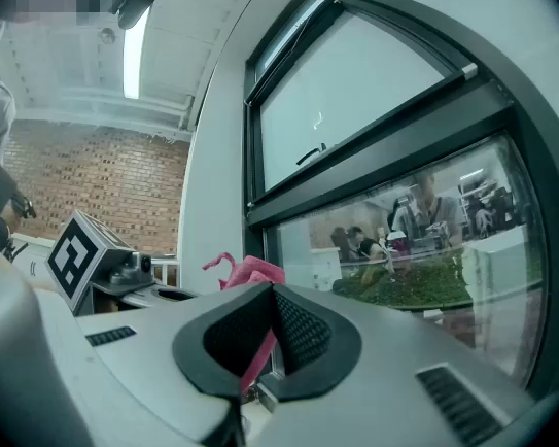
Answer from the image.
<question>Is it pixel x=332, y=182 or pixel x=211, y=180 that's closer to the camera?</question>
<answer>pixel x=332, y=182</answer>
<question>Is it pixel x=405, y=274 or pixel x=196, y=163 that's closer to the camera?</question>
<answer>pixel x=405, y=274</answer>
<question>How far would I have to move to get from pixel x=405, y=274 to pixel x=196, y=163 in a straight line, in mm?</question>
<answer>roughly 888 mm</answer>
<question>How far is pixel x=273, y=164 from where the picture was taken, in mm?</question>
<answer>roughly 716 mm</answer>
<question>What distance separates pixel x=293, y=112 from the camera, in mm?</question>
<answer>roughly 601 mm</answer>
